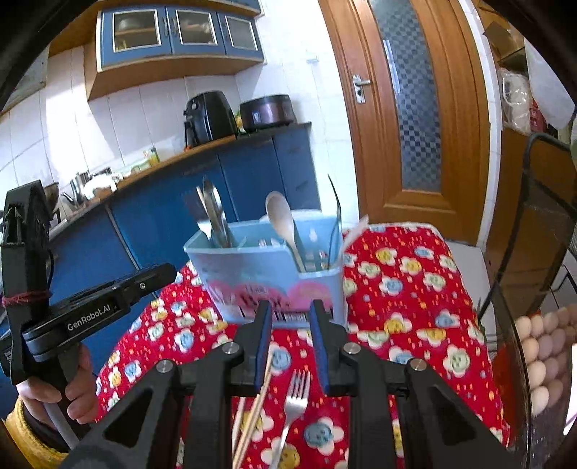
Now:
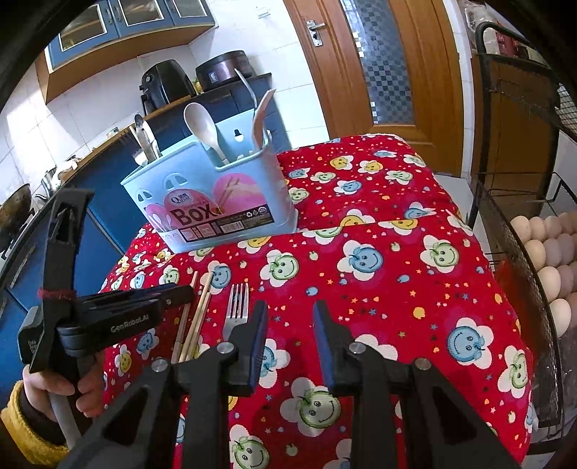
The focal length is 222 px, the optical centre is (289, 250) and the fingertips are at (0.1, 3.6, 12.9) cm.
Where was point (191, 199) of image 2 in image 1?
[266, 292]
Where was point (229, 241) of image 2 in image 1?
[289, 327]
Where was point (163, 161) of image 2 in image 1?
[245, 253]
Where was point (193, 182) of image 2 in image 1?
[271, 279]
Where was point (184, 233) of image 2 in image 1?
[244, 311]
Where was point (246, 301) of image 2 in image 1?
[307, 387]
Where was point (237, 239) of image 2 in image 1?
[297, 327]
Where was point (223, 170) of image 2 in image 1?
[305, 279]
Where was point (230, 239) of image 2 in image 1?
[290, 326]
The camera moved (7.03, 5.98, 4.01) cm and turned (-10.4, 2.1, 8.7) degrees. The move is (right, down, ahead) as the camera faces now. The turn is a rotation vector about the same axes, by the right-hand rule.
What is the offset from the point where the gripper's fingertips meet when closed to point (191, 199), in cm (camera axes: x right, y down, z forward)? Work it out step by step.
In image 1: (266, 292)
Lens distortion: too large to triangulate
Depth by eye: about 21.0 cm
Right of the camera: about -10.2 cm
Down from the camera: about -5.3 cm
Offset = (right, down, depth) - fingertips = (-10.2, -5.3, 21.0) - (0.1, 3.6, 12.9) = (-10.3, -8.9, 8.1) cm
Between the fingers? no
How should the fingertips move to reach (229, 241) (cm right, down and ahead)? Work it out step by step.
In image 1: (289, 327)
Lens distortion: small
With the camera's turn undone = (289, 327) rotated by (10.4, -2.1, -8.7) degrees = (289, 284)
Shift in x = 289 - 229 = 60 px
Pixels from centre = 289 - 289 = 0 px
Depth = (focal length * move right - pixels from centre * move ahead) / shift = (222 * 7.03 - 0 * 4.01) / 60 = (1560.66 - 0) / 60 = 1560.66 / 60 = 26.0 cm
Right of the camera: about -7.2 cm
Down from the camera: about -1.1 cm
Offset = (right, down, depth) - fingertips = (-7.2, -1.1, 26.0) - (0.1, 3.6, 12.9) = (-7.3, -4.7, 13.1) cm
Between the fingers? no
